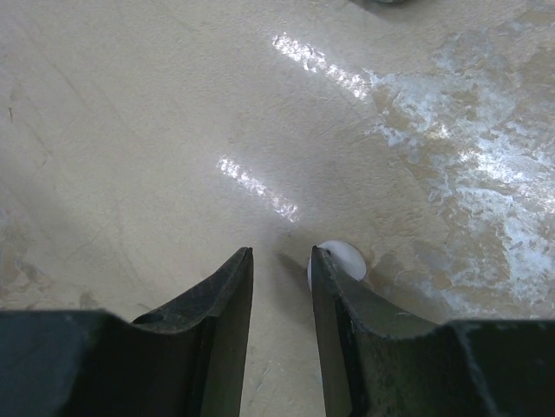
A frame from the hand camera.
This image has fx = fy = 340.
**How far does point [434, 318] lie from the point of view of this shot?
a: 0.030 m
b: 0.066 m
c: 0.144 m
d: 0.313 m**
c

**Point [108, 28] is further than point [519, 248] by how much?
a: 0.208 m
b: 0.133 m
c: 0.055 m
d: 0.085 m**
c

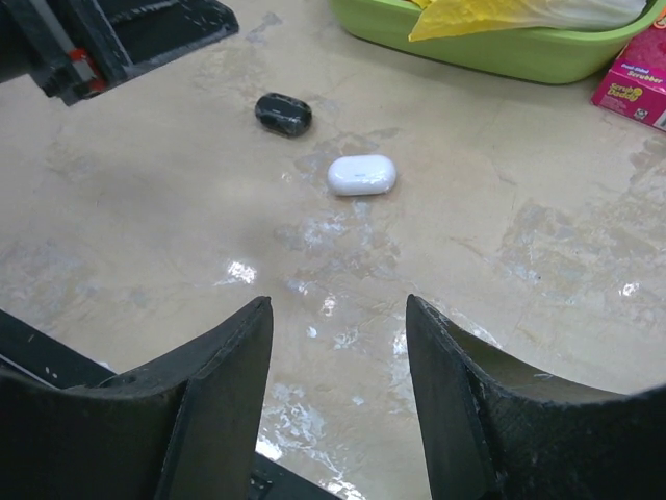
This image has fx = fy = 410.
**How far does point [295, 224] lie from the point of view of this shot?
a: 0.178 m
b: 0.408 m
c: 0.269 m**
b

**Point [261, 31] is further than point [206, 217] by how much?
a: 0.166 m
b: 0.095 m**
b

